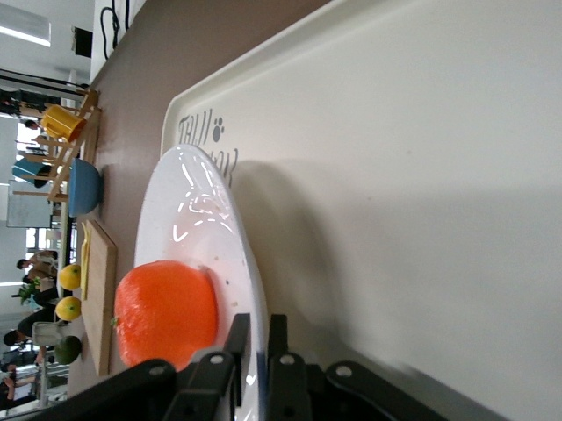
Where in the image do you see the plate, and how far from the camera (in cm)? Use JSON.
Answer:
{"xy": [198, 238], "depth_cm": 25.3}

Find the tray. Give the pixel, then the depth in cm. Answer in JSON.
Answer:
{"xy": [421, 175], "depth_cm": 11.9}

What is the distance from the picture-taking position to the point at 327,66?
16.2 cm

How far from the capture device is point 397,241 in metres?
0.126

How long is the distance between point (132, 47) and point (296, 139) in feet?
1.734

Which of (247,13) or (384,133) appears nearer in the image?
(384,133)

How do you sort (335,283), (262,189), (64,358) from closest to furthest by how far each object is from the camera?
(335,283) → (262,189) → (64,358)

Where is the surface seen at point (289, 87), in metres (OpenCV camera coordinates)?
(0.003, -0.069, 0.187)

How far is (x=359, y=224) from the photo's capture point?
0.465 feet

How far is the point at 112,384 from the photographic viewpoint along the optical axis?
0.338 ft

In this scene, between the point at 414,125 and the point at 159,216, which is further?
the point at 159,216

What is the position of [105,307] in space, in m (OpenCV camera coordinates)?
(-0.310, 0.167, 0.590)

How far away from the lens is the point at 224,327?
0.709 ft

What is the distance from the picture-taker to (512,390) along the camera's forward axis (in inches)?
3.66

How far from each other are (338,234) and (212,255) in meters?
0.116

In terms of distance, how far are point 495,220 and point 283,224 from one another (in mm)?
106

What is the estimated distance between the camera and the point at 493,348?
0.320 feet

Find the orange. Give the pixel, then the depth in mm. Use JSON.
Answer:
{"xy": [166, 310], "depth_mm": 204}

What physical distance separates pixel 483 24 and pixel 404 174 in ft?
0.170

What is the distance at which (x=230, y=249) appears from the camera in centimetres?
22.0
